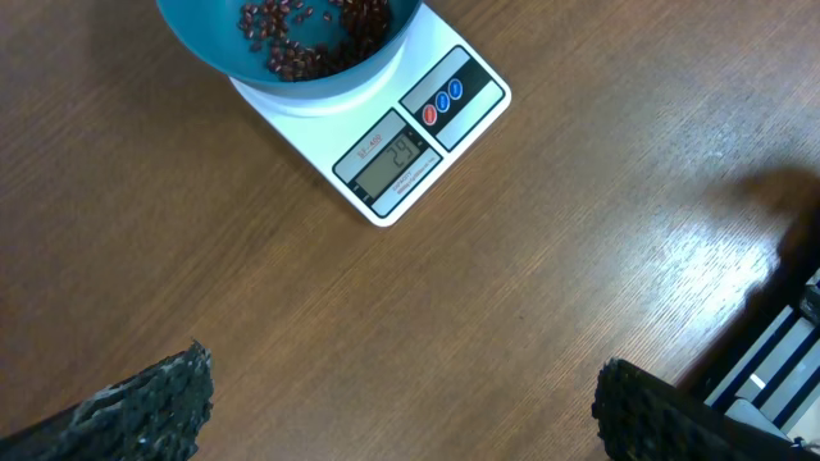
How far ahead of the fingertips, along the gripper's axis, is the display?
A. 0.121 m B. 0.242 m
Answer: B
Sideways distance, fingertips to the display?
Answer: left 0.008 m
